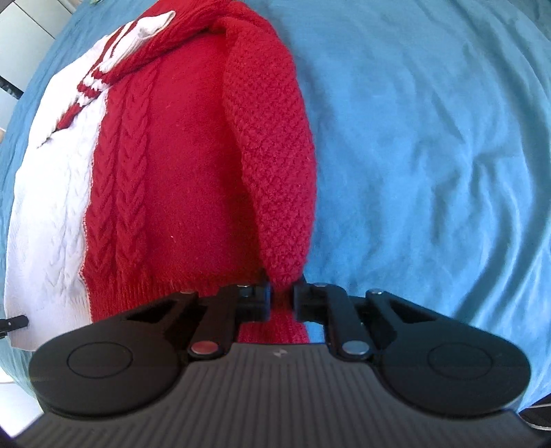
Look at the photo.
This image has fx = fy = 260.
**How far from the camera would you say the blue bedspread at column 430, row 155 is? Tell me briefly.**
14.7 centimeters from the camera.

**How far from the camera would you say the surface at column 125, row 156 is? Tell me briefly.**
20.2 centimeters from the camera.

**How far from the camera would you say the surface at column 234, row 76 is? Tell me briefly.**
14.2 centimeters from the camera.

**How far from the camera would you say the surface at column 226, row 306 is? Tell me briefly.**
8.2 centimeters from the camera.

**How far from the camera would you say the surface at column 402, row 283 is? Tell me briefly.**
13.4 centimeters from the camera.

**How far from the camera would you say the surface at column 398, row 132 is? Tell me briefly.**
15.4 centimeters from the camera.

